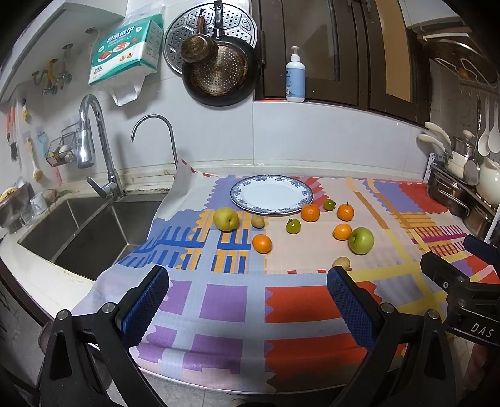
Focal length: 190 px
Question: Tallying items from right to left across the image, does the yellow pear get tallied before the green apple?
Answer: no

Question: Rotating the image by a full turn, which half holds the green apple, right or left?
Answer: right

